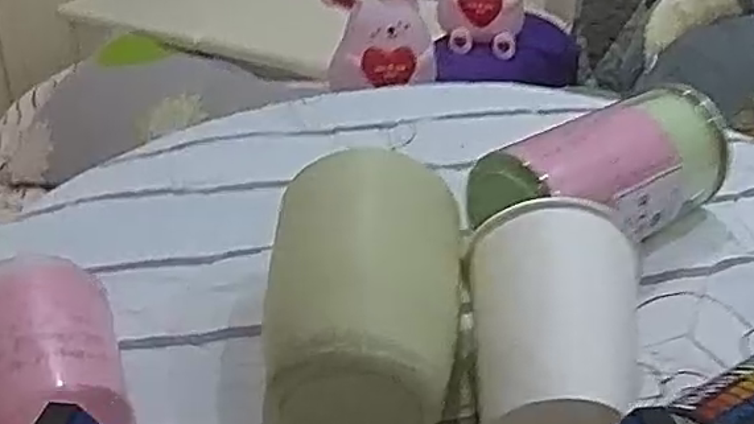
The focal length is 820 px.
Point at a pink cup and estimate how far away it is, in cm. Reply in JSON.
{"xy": [33, 337], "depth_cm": 26.5}
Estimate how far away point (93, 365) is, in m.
0.266
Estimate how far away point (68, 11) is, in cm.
169.9
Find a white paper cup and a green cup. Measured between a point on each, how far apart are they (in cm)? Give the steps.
White paper cup: pixel (553, 264), depth ≈ 28.4 cm
Green cup: pixel (363, 289), depth ≈ 27.9 cm
Offset in the image plane ≈ 6.8 cm
Depth offset = 28.4 - 27.9 = 0.5 cm
Total distance = sqrt(offset in the image plane^2 + depth offset^2) = sqrt(6.8^2 + 0.5^2) = 6.8 cm
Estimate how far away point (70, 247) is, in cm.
40.9
